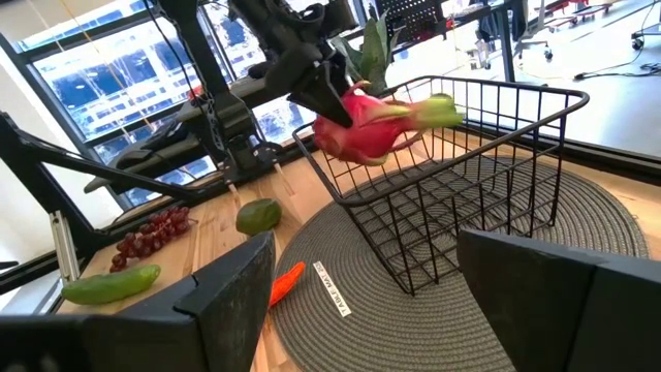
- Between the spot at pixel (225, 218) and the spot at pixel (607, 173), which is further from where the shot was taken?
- In this photo, of the spot at pixel (607, 173) and the spot at pixel (225, 218), the more distant one is the spot at pixel (225, 218).
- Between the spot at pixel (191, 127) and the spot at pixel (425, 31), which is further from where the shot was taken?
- In this photo, of the spot at pixel (425, 31) and the spot at pixel (191, 127), the more distant one is the spot at pixel (425, 31).
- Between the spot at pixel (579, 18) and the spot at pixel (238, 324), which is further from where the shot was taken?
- In this photo, of the spot at pixel (238, 324) and the spot at pixel (579, 18), the more distant one is the spot at pixel (579, 18).
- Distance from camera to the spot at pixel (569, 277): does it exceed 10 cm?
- no
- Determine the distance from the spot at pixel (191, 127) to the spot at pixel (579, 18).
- distance from the spot at pixel (191, 127) to the spot at pixel (579, 18) is roughly 456.8 cm
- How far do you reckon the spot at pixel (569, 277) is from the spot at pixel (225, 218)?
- The spot at pixel (569, 277) and the spot at pixel (225, 218) are 60.5 cm apart.
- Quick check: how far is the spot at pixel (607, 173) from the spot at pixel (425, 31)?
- The spot at pixel (607, 173) and the spot at pixel (425, 31) sit about 285.2 cm from each other.
